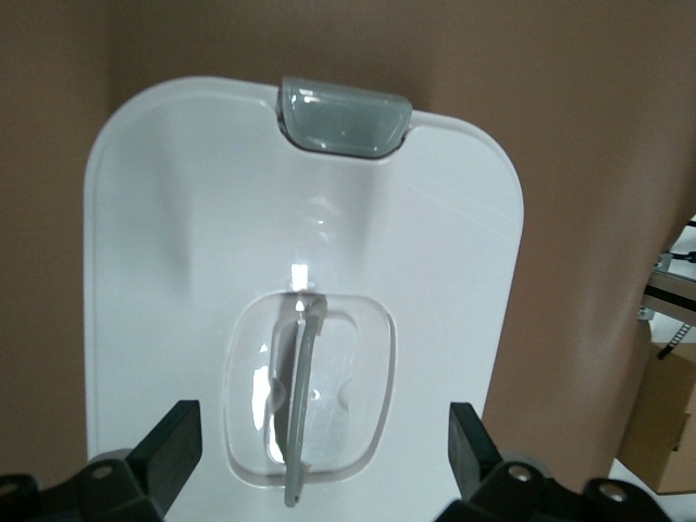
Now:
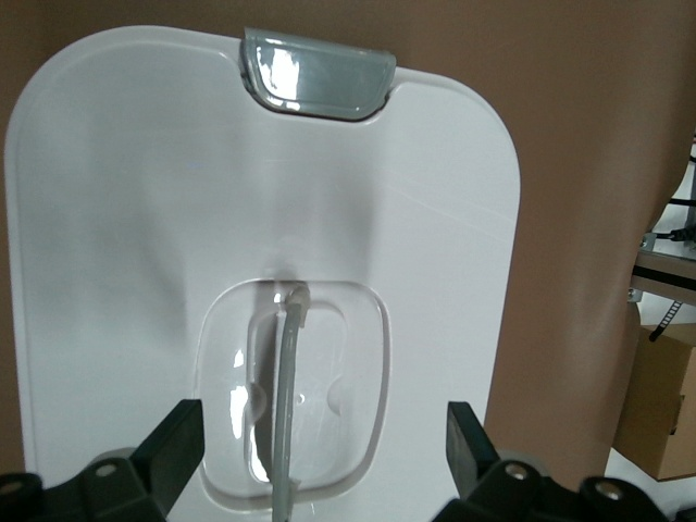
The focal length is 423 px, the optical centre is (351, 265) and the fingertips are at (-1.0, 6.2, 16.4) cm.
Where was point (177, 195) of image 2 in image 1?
[220, 219]
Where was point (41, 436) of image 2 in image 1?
[102, 412]
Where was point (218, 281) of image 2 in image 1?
[249, 291]
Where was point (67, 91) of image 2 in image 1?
[133, 137]
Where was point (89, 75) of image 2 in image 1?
[151, 122]
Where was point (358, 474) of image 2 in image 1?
[362, 463]
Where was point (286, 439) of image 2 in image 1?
[300, 429]
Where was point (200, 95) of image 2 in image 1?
[242, 136]
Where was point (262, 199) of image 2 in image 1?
[291, 224]
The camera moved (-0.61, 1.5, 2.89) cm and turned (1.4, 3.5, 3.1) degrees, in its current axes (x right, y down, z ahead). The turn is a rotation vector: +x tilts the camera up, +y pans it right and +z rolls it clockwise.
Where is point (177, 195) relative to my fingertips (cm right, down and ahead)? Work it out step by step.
In image 1: (220, 219)
Lens distortion: small
With the camera's turn undone = (220, 219) rotated by (-1.4, -3.5, -3.1) degrees = (189, 237)
Parallax in y = 237 − 195 = 42 px
Pixels from centre = 237 − 265 = -28 px
Depth = (focal length × move down − pixels from centre × move ahead) ÷ parallax = (423 × 1.5 − (-28) × 2.89) ÷ 42 = (634.5 − (-80.92)) ÷ 42 = 715.42 ÷ 42 = 17.0 cm
Right of the camera = (x − centre x) × depth ÷ focal length = (177 − 351) × 17.0 ÷ 423 = -7.0 cm
Down from the camera = (y − centre y) × depth ÷ focal length = (195 − 265) × 17.0 ÷ 423 = -2.8 cm
Offset = (right, down, depth) − fingertips = (-7.0, -2.8, 17.0) − (-1.0, 6.2, 16.4) = (-6.0, -9.0, 0.6) cm
Would closing now pinch that exact spot? no
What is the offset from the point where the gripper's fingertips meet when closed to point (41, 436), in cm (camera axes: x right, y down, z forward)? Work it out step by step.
In image 1: (102, 412)
Lens distortion: small
With the camera's turn undone = (102, 412) rotated by (-1.4, -3.5, -3.1) degrees = (72, 444)
Parallax in x = 72 − 41 = 31 px
Pixels from centre = 72 − 351 = -279 px
Depth = (focal length × move right − pixels from centre × move ahead) ÷ parallax = (423 × (-0.61) − (-279) × 2.89) ÷ 31 = (-258.03 − (-806.31)) ÷ 31 = 548.28 ÷ 31 = 17.7 cm
Right of the camera = (x − centre x) × depth ÷ focal length = (41 − 351) × 17.7 ÷ 423 = -13.0 cm
Down from the camera = (y − centre y) × depth ÷ focal length = (436 − 265) × 17.7 ÷ 423 = 7.2 cm
Offset = (right, down, depth) − fingertips = (-13.0, 7.2, 17.7) − (-1.0, 6.2, 16.4) = (-12.0, 1.0, 1.3) cm
Would closing now pinch that exact spot? no
